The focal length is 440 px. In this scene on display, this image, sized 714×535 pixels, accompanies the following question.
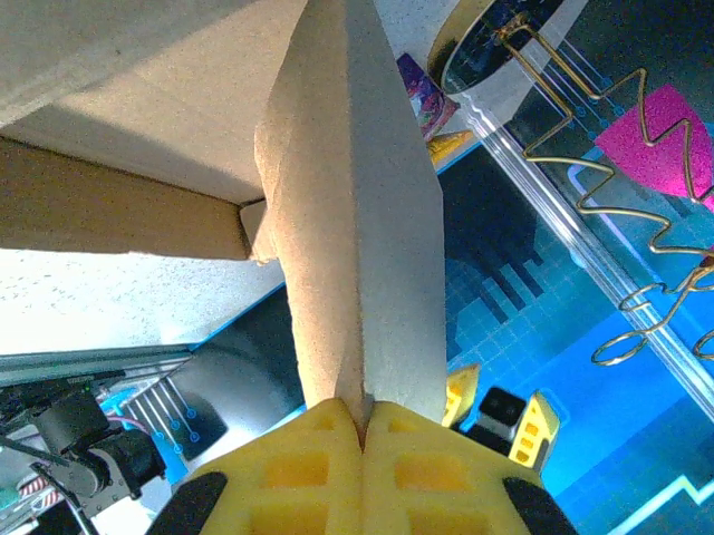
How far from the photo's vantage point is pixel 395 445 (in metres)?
0.07

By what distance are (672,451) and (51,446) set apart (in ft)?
3.15

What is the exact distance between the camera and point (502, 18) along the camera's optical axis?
0.36 m

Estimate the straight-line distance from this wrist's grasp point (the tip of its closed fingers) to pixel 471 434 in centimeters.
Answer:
37.5

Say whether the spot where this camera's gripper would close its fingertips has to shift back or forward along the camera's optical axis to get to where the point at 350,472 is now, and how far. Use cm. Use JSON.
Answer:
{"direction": "back", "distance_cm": 3.0}

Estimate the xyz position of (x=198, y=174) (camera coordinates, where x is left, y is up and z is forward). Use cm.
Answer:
(11.3, 6.6, 30.8)

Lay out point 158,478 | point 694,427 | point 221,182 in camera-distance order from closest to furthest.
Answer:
point 221,182, point 158,478, point 694,427

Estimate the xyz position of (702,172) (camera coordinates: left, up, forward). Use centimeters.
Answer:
(-33.8, 9.3, 42.0)

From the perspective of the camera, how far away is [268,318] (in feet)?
2.74

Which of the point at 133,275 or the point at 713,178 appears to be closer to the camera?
the point at 133,275

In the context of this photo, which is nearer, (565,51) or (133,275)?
(133,275)

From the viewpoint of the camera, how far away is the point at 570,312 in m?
0.82

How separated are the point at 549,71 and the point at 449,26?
1.255 feet

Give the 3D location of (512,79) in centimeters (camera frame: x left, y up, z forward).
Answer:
(-21.6, 26.0, 59.7)

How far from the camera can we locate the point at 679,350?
29.62 inches

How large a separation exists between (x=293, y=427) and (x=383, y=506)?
0.03 metres

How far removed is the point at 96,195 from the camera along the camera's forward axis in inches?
9.30

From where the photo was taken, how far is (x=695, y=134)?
0.41 m

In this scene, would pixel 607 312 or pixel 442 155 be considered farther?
pixel 607 312

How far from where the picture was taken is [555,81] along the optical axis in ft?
2.12

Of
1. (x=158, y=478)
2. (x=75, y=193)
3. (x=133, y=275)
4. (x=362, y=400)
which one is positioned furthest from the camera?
(x=158, y=478)

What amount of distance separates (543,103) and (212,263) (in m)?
0.58

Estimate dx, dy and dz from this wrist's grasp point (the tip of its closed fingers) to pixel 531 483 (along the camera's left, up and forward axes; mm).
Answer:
(-23, 4, -33)

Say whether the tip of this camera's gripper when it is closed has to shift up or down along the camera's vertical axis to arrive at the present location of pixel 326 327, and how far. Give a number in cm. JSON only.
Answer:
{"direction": "up", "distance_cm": 2.0}

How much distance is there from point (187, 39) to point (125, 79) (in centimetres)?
3.5

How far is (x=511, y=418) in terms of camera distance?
44.1 centimetres

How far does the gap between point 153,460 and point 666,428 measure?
85.0cm
